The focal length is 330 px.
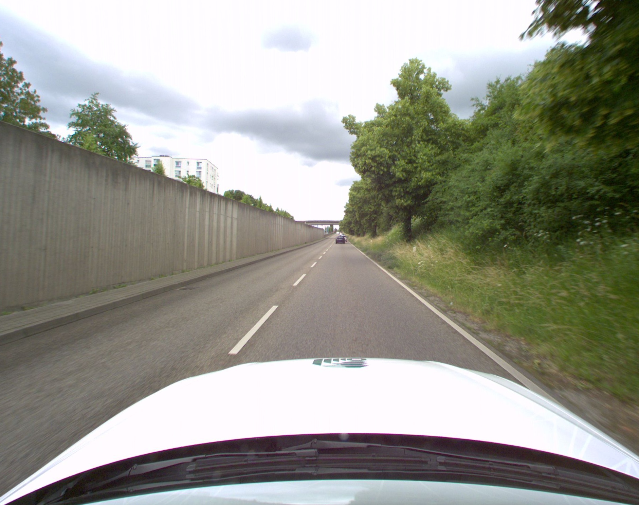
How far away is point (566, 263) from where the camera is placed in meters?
6.36

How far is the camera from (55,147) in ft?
22.7

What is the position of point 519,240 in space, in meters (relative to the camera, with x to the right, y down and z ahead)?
(5.56, -0.33, 8.83)

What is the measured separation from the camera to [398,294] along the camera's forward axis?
8555 mm

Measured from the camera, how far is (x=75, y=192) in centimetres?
755

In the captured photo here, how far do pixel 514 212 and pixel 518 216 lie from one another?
138 cm

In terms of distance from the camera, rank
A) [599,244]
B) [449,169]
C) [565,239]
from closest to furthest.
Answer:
[599,244]
[565,239]
[449,169]

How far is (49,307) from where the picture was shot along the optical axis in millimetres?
6815

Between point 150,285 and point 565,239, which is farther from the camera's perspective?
point 150,285

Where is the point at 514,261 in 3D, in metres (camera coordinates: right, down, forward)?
(5.09, 0.22, 8.35)

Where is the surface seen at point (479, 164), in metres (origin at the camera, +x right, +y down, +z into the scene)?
(5.84, -3.17, 11.53)

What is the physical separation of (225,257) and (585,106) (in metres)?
16.1

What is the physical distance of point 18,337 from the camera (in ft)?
17.3

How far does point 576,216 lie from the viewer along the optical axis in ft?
23.4

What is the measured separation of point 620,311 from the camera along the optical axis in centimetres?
409

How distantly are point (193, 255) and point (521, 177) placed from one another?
11806 mm

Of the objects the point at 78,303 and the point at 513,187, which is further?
the point at 513,187

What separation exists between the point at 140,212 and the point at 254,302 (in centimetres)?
482

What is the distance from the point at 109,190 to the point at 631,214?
476 inches

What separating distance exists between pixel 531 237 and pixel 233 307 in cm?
749

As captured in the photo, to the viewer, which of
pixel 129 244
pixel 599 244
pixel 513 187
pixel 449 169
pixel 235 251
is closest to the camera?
pixel 599 244

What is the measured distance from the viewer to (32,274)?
21.7 ft

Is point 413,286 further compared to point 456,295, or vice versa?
point 413,286
